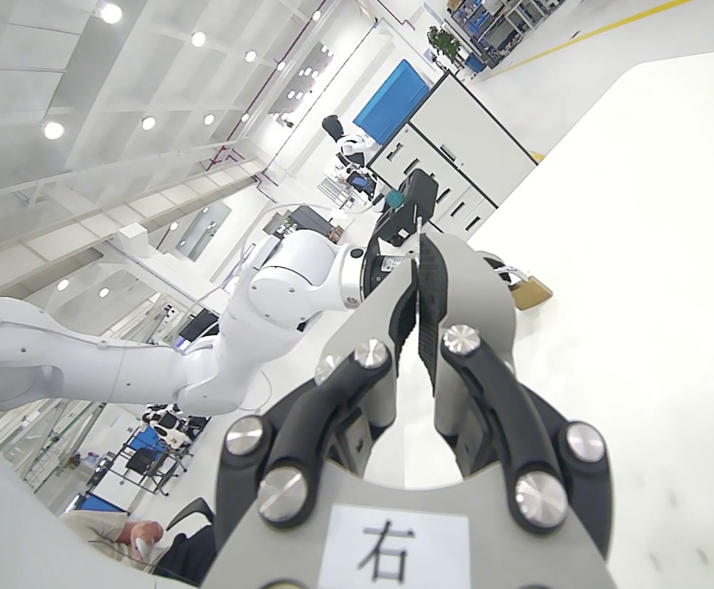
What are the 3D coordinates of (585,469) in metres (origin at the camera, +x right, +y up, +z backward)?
(0.049, -0.038, -0.073)

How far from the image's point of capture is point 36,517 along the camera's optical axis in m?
0.38

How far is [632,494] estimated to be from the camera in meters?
0.21

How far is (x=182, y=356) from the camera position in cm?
57.8

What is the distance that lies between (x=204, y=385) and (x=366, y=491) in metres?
0.54

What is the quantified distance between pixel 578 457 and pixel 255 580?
0.223ft

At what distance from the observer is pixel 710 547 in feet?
0.53

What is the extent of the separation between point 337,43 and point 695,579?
7.70m

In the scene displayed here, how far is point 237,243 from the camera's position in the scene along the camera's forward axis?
7012 mm

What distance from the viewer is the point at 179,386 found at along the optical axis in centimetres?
56.1

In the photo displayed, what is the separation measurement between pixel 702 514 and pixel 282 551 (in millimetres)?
242

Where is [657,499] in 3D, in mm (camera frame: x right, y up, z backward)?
(182, -127, -198)

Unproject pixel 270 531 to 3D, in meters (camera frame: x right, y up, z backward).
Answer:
(-0.016, -0.044, -0.070)

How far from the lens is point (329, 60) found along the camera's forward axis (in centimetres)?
611.6

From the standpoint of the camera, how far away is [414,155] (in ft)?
6.86

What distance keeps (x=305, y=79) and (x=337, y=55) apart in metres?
0.76

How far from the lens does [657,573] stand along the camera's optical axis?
0.18 m

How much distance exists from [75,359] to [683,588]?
0.64m
